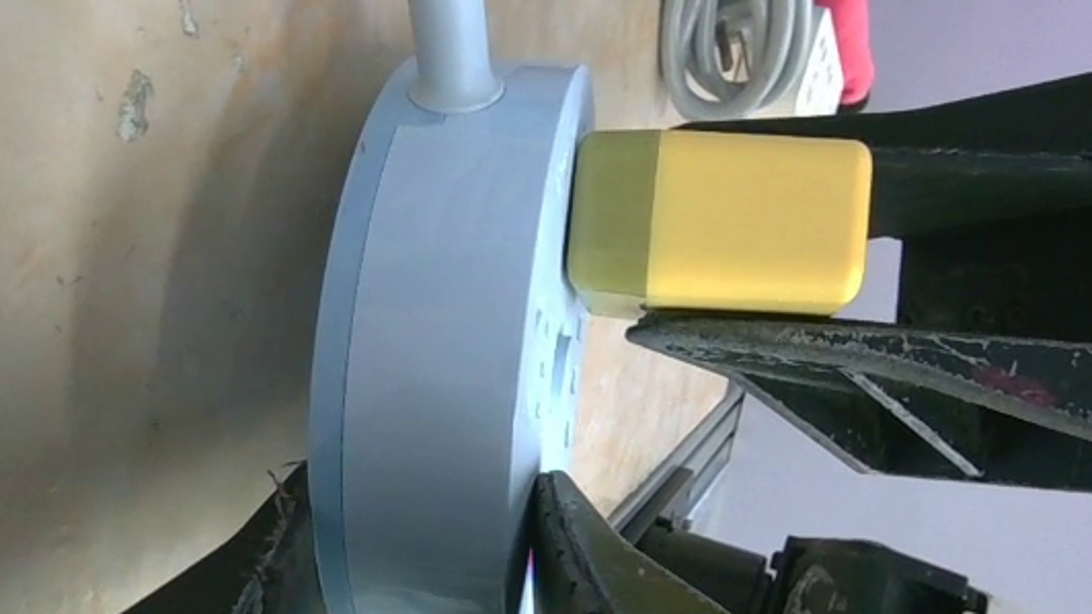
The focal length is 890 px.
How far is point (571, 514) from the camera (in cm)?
11.7
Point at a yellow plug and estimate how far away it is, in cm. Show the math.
Location: (719, 216)
Edges: (719, 134), (719, 309)
Span in pixels = 309 - 134 = 175 px
Actual span ~ 2.8 cm
Depth = focal length * actual span / span in pixels = 890 * 2.8 / 175 = 14.2 cm
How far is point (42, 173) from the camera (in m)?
0.107
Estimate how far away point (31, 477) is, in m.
0.117
